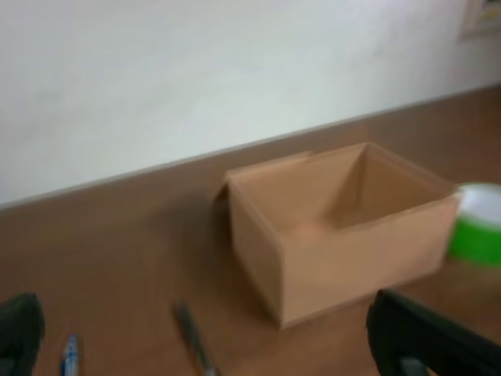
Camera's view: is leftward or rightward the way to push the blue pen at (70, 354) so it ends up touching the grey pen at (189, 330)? Rightward
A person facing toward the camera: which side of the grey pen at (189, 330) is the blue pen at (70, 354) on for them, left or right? Right
